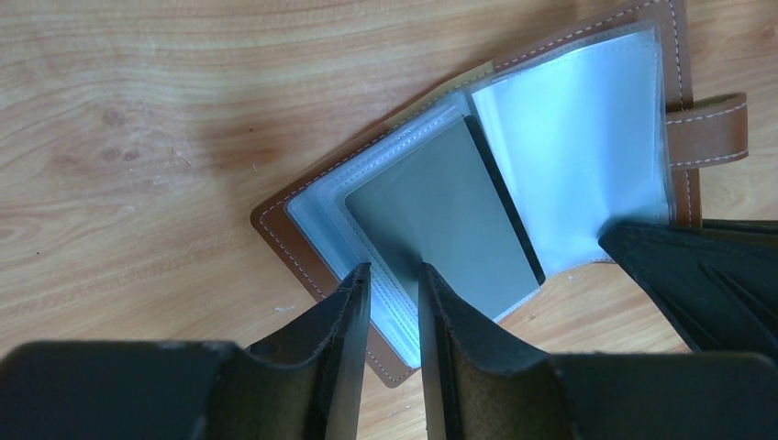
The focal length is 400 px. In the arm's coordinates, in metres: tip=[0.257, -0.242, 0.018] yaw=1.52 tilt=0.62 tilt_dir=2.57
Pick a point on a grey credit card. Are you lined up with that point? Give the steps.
Grey credit card: at (433, 210)
Spot straight below the gripper: (386, 262)
Offset right in the image ≈ 0.018 m
Offset up in the image ≈ 0.020 m
Image right, in the arm's axes = (cos(yaw), sin(yaw)) = (cos(1.52), sin(1.52)) = (0.051, 0.999)
Image up, in the arm's axes = (-sin(yaw), cos(yaw)) = (-0.999, 0.051)
Move = offset right × image right + offset up × image up = 0.018 × (0.051, 0.999) + 0.020 × (-0.999, 0.051) = (-0.019, 0.019) m
Target = tip + move = (0.257, -0.242) + (-0.019, 0.019) = (0.238, -0.223) m
Distance to move = √((-0.019)² + 0.019²) = 0.027 m
Lined up (within 0.02 m)? 0.027 ≥ 0.02, so no
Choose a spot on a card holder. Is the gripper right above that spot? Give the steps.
Card holder: at (704, 153)
Spot straight below the gripper: (386, 262)
Offset right in the image ≈ 0.097 m
Offset up in the image ≈ 0.046 m
Image right, in the arm's axes = (cos(yaw), sin(yaw)) = (cos(1.52), sin(1.52)) = (0.051, 0.999)
Image up, in the arm's axes = (-sin(yaw), cos(yaw)) = (-0.999, 0.051)
Move = offset right × image right + offset up × image up = 0.097 × (0.051, 0.999) + 0.046 × (-0.999, 0.051) = (-0.041, 0.099) m
Target = tip + move = (0.257, -0.242) + (-0.041, 0.099) = (0.216, -0.143) m
Distance to move = √((-0.041)² + 0.099²) = 0.107 m
Lined up (within 0.02 m)? 0.107 ≥ 0.02, so no
